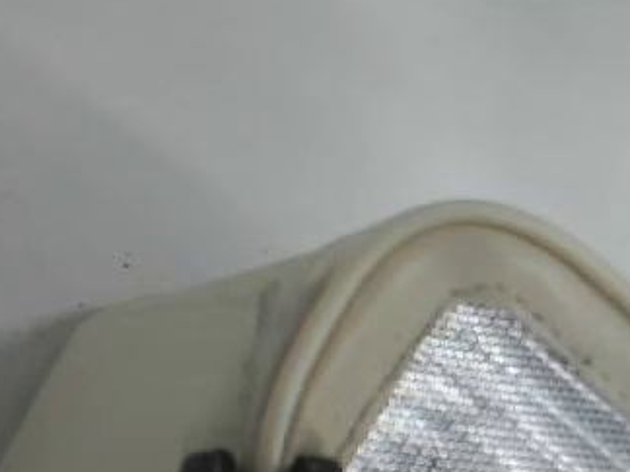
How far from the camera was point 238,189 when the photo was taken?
0.30 m

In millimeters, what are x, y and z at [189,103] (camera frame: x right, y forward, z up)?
(-39, 298, 41)

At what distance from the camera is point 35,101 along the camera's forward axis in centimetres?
27.4

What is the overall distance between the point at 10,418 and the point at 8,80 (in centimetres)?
9.6

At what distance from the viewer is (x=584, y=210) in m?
0.37

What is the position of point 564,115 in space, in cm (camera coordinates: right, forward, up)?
(9.4, 37.3, 4.5)

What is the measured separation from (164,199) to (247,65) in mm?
55

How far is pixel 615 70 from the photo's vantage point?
1.277 ft

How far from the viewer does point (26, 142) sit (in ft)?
0.89

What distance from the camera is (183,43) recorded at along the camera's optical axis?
0.984 ft

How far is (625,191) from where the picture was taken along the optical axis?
38.2 centimetres

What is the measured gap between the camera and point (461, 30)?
0.35 metres

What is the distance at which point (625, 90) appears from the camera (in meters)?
0.39

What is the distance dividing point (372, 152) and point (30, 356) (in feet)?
0.44

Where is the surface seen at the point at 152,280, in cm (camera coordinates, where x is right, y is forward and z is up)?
(-4.9, 28.3, -1.3)

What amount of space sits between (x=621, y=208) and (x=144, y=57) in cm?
19.5
